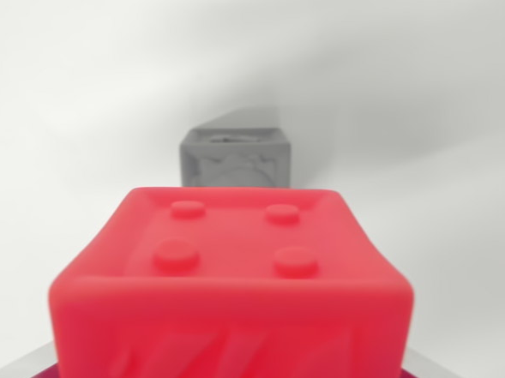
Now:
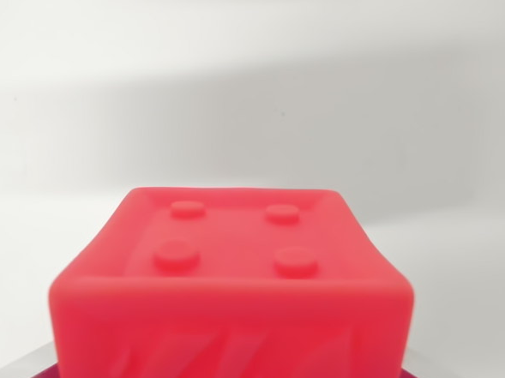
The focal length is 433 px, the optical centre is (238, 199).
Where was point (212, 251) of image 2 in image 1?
moved
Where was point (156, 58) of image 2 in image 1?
out of view
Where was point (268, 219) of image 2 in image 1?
moved
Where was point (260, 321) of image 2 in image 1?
moved
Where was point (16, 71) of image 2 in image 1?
out of view
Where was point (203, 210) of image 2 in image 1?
moved
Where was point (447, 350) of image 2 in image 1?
out of view
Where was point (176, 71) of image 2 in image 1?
out of view
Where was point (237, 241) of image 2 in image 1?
moved
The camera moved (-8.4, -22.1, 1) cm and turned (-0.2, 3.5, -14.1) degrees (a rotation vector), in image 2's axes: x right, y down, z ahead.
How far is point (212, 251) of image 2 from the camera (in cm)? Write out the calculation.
Same point in image 1: it moved, so can't triangulate
Depth by eye ≈ 7.7 cm
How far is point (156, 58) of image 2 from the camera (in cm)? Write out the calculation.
Same point in image 1: out of view, so can't triangulate
Depth by eye ≈ 17.7 cm
